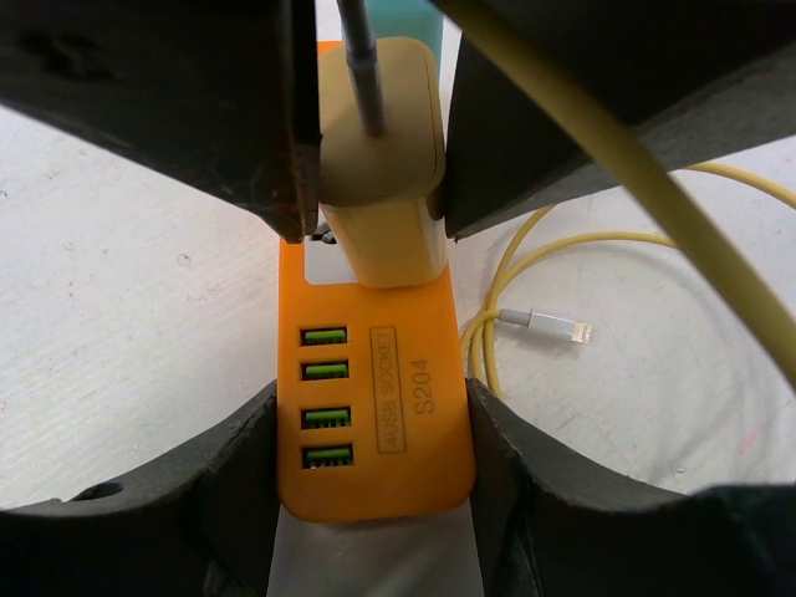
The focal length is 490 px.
In the photo, is the orange socket strip further right or further left than the white connector? Left.
Is the orange socket strip narrower than a width of 0.03 m? No.
Moving the white connector toward the orange socket strip: up or down, as seen in the picture? Down.
